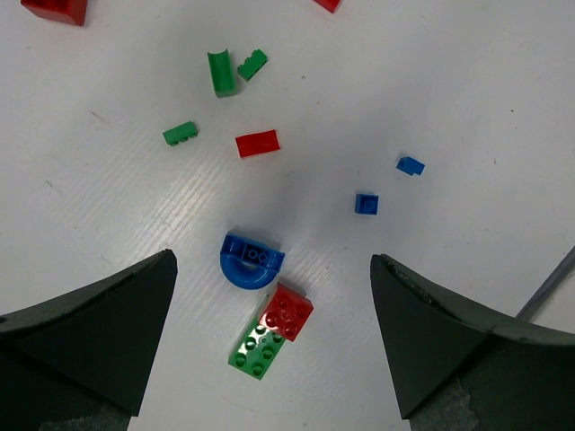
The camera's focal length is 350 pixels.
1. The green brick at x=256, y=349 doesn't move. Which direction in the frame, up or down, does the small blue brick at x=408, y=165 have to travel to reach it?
Down
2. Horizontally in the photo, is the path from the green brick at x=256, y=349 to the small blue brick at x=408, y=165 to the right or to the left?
Right
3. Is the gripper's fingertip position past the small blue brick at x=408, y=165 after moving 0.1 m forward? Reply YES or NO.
NO
